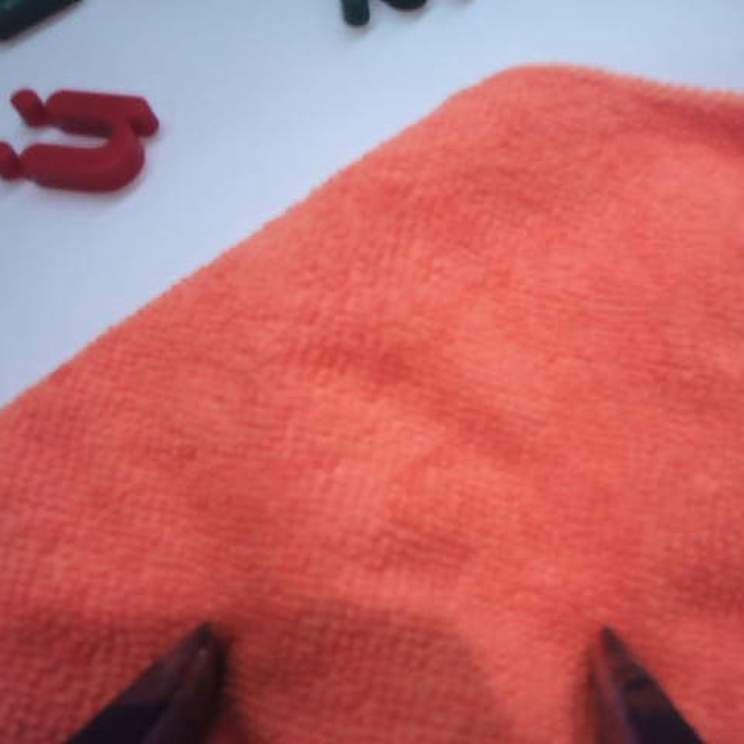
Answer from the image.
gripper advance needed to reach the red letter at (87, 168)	77 mm
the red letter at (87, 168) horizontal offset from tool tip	left: 67 mm
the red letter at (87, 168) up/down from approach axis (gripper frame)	up: 47 mm
